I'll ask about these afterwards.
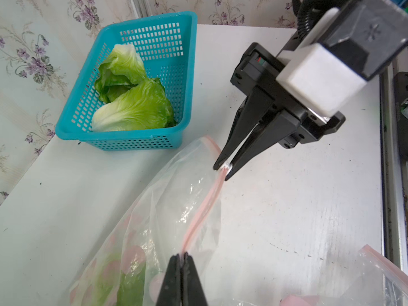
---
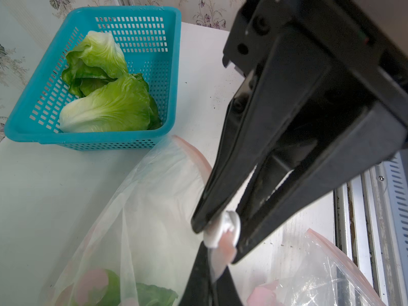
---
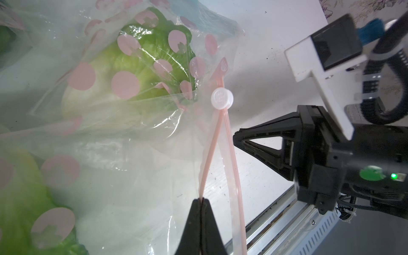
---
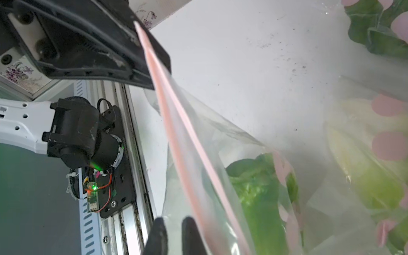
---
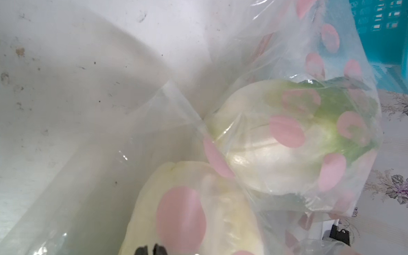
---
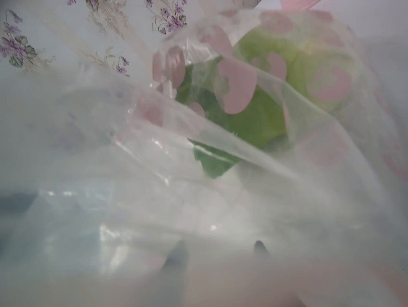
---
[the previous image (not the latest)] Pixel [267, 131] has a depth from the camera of 15.3 centimeters.
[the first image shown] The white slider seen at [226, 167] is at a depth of 19.8 centimeters.
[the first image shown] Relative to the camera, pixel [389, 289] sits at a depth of 28.6 centimeters.
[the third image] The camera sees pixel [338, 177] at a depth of 12.4 centimeters.
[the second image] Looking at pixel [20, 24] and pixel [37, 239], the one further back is pixel [20, 24].
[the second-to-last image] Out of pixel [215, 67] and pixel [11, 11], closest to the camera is pixel [11, 11].
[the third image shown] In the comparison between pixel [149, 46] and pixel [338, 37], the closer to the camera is pixel [338, 37].
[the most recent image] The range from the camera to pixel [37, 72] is 46.4 centimeters.
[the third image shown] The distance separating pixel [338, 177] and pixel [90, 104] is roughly 24.2 centimeters.
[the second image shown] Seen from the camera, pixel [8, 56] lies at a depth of 39.9 centimeters.
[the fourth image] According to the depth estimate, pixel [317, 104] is 39.6 centimeters from the camera.
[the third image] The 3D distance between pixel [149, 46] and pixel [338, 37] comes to 17.3 centimeters.
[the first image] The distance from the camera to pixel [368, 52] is 9.3 centimeters.
